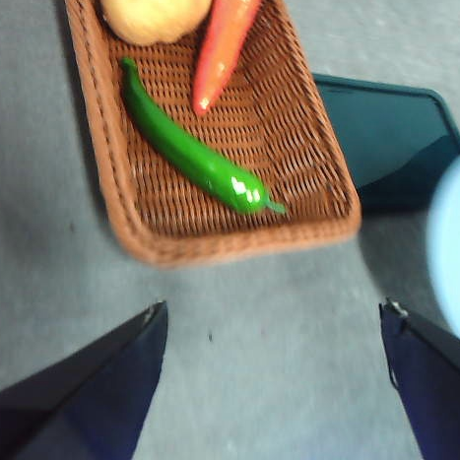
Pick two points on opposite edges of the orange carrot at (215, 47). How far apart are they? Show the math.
Actual size ≈ 3.3 cm
Opposite edges: (202, 44), (239, 54)
Size in pixels = √((239 - 202)² + (54 - 44)²) = 38 px
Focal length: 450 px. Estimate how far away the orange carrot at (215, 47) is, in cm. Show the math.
Distance = focal length · actual size / size in pixels = 450 · 3.3 / 38 = 39.1 cm
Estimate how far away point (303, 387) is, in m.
0.345
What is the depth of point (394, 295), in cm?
42.3
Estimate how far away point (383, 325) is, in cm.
13.6
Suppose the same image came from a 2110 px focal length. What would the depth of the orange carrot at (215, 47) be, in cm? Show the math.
Distance = focal length · actual size / size in pixels = 2110 · 3.3 / 38 = 183.2 cm
